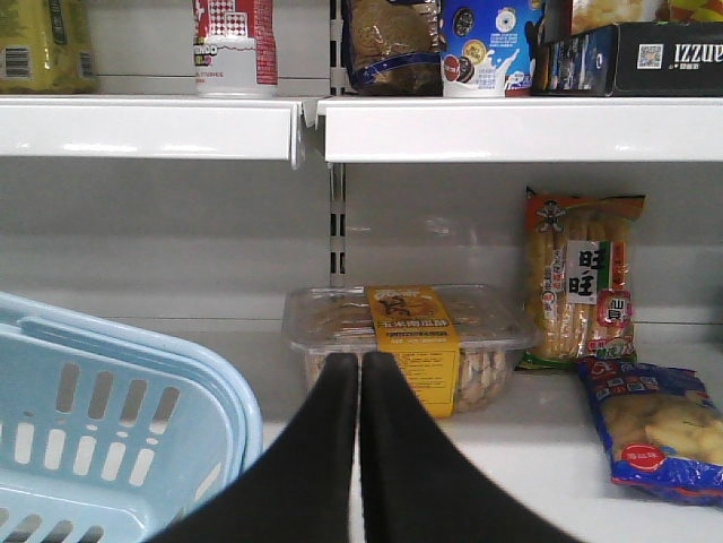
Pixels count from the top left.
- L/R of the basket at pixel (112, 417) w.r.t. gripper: left
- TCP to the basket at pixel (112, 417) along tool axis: 15.8 centimetres
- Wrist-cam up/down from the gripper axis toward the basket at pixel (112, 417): down
